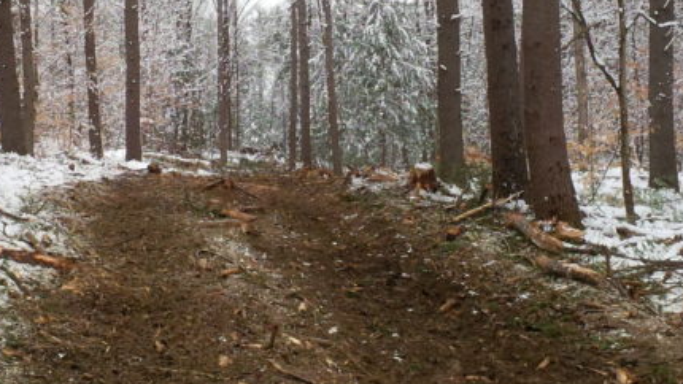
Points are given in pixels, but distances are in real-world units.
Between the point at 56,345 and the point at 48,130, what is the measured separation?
24.3 meters

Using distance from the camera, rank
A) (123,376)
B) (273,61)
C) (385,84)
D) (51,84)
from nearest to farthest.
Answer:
(123,376)
(385,84)
(51,84)
(273,61)

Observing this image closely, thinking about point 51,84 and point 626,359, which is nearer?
point 626,359

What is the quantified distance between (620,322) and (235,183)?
9.57m

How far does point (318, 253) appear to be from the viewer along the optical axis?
8.79 meters

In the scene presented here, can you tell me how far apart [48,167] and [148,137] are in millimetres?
31430

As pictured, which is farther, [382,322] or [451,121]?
[451,121]

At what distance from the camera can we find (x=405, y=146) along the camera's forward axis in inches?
1049

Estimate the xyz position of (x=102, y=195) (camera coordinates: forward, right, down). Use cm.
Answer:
(1209, -377, 4)

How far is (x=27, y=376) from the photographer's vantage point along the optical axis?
5038 mm

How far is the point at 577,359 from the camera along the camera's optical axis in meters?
5.46

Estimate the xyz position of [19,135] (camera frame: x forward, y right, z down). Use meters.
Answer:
(16.02, -6.74, -1.21)

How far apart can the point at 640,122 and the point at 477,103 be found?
979 centimetres

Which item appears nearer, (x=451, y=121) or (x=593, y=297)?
(x=593, y=297)

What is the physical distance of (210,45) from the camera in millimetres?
45572

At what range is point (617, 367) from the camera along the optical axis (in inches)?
206

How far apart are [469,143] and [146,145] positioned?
18.7m

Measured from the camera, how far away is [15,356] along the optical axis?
532cm

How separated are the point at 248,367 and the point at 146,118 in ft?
108

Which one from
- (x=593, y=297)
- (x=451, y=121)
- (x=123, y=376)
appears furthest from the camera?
(x=451, y=121)

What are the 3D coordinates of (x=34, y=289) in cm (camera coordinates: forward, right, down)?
(667, -265, 83)

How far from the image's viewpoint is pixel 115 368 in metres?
5.37

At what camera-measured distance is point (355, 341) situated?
5969 millimetres
